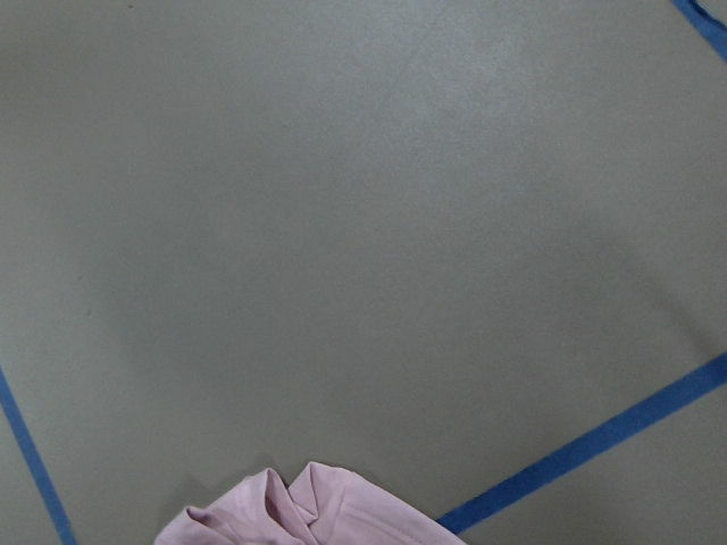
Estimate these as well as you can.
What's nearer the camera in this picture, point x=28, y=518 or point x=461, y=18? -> Point x=461, y=18
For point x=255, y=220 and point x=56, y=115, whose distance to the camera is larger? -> Point x=56, y=115
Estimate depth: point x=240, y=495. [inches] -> 10.0 inches
